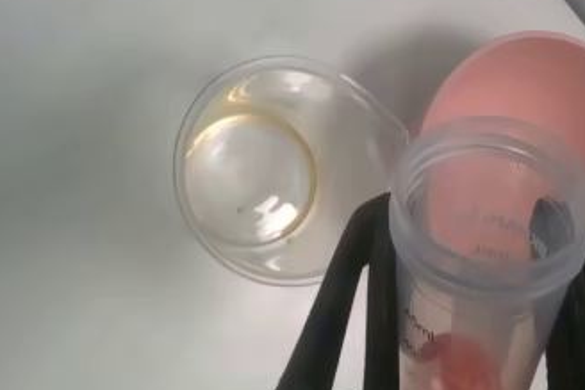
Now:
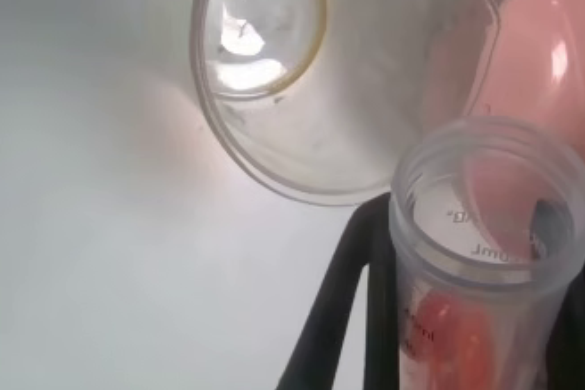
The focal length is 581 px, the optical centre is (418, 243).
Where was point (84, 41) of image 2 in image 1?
[141, 224]
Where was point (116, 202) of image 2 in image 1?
[175, 341]
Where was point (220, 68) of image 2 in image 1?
[240, 225]
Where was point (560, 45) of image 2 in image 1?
hidden
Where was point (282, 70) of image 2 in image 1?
[291, 217]
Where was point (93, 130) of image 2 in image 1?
[153, 287]
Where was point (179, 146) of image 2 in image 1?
[218, 289]
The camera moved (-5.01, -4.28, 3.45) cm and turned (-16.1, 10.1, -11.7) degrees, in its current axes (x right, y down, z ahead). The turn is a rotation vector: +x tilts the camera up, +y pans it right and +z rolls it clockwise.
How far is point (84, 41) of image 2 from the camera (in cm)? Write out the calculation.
Match in image 1: (141, 224)
Lens distortion: small
With the camera's turn undone = (141, 224) rotated by (16.1, -10.1, 11.7) degrees = (7, -37)
Parallax in y = -37 - 41 = -78 px
Pixels from centre = -37 - 243 = -280 px
Depth = (focal length * move down - pixels from centre * move ahead) / parallax = (581 * (-4.28) - (-280) * 3.45) / (-78) = (-2486.68 - (-966)) / (-78) = -1520.68 / (-78) = 19.5 cm
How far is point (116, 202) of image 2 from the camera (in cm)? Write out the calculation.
Match in image 1: (175, 341)
Lens distortion: small
With the camera's turn undone = (175, 341) rotated by (16.1, -10.1, 11.7) degrees = (43, 111)
Parallax in y = 111 - 202 = -91 px
Pixels from centre = 111 - 243 = -132 px
Depth = (focal length * move down - pixels from centre * move ahead) / parallax = (581 * (-4.28) - (-132) * 3.45) / (-91) = (-2486.68 - (-455.4)) / (-91) = -2031.28 / (-91) = 22.3 cm
